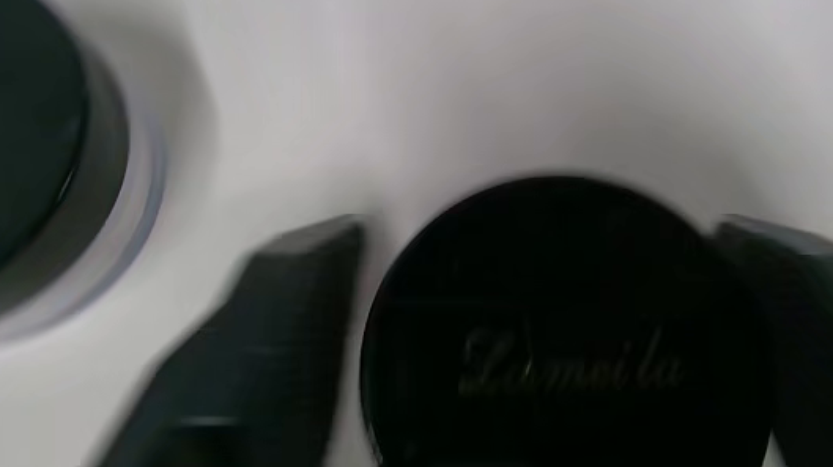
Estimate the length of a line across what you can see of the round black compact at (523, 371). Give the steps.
Real span ≈ 4.8 cm
Endpoints: (361, 371), (769, 371)
Span in the image = 769 - 361 = 408 px
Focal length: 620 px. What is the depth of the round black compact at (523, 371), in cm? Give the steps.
Depth = focal length · real span / span in the image = 620 · 4.8 / 408 = 7.3 cm
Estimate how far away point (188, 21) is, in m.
0.108
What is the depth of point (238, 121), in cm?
10.3
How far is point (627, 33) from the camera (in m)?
0.114
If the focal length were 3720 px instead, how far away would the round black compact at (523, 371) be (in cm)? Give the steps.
Depth = focal length · real span / span in the image = 3720 · 4.8 / 408 = 43.8 cm
